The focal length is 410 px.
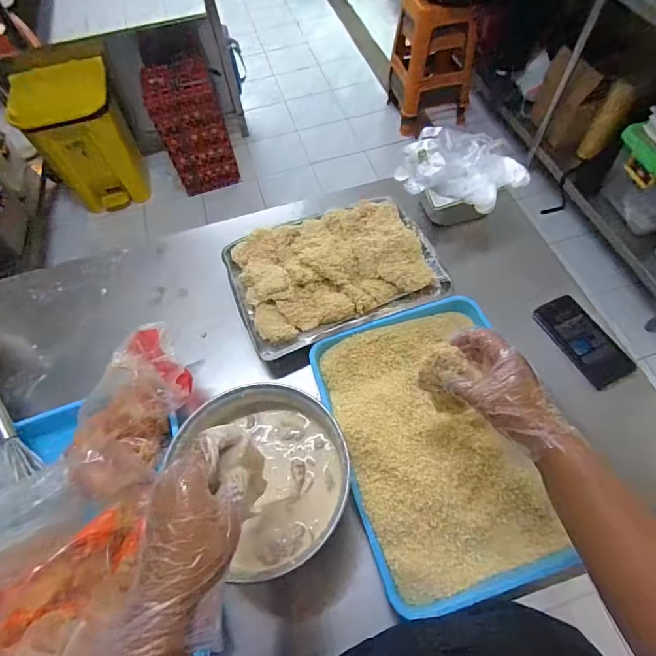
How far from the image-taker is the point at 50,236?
1.947m

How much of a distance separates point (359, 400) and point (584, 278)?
1.622 m

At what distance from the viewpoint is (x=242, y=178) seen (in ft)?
6.894

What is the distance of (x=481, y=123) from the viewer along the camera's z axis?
215.3 centimetres

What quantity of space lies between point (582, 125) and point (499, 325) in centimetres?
130.9

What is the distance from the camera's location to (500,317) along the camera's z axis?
0.902 metres

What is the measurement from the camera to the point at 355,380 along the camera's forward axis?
2.205 ft

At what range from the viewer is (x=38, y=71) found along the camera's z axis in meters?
1.609

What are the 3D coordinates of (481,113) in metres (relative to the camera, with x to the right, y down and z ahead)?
(0.805, -1.124, 2.128)

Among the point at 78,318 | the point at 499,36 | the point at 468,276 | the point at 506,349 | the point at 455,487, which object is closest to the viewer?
the point at 506,349

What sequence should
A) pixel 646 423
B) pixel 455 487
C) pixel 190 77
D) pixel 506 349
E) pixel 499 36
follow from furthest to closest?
pixel 499 36, pixel 190 77, pixel 646 423, pixel 455 487, pixel 506 349

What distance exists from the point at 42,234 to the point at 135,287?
1.451m

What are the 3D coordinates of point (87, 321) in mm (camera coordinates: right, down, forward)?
(-476, -14, 807)

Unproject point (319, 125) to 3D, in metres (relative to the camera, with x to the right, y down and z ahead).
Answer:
(-0.045, -1.124, 2.253)

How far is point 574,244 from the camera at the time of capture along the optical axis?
1.821 metres

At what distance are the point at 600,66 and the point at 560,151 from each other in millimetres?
321

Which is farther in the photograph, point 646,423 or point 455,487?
point 646,423

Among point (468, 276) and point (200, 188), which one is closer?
point (468, 276)

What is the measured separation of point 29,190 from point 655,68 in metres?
2.599

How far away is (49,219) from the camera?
197.4cm

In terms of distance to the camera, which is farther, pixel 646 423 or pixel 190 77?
pixel 190 77

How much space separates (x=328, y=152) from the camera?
217.9 centimetres

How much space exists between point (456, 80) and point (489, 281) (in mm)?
1646
